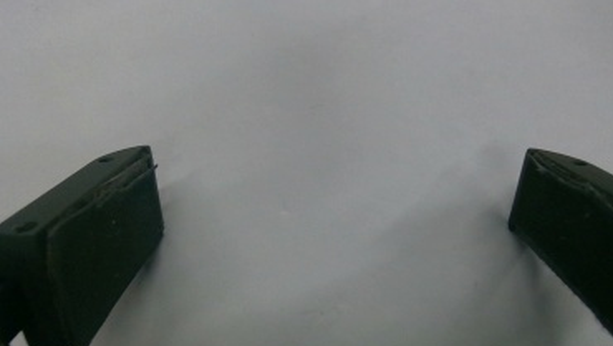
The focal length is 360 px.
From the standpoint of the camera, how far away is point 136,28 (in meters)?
0.131

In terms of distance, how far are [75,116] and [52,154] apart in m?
0.014

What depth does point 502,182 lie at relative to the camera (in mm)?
113

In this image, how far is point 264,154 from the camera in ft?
0.373

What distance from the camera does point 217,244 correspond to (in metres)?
0.103

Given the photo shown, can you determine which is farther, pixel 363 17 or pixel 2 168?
pixel 363 17

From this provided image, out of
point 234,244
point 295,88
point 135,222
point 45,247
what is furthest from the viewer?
point 295,88

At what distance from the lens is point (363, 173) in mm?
113

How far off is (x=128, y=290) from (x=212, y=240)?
24 mm

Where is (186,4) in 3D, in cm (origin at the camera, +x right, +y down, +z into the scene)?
(-4.5, -6.3, 13.4)

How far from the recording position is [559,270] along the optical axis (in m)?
0.074

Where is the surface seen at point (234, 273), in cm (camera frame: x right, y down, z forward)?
(-2.0, 2.8, 10.0)

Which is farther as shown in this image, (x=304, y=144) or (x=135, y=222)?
(x=304, y=144)

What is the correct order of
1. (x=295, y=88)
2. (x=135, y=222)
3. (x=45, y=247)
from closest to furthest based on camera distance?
(x=45, y=247)
(x=135, y=222)
(x=295, y=88)

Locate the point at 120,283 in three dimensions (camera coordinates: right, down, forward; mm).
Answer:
(-38, 22, 73)

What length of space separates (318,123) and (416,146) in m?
0.033

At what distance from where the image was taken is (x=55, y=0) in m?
0.131

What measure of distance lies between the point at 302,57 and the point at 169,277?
8.4 cm

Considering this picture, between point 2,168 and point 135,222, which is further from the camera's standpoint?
point 2,168

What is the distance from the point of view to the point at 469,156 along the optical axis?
0.116m

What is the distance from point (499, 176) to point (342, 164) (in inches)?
2.00

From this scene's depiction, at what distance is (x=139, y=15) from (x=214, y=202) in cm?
8.0

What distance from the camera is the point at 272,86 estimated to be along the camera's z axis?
12.4 centimetres
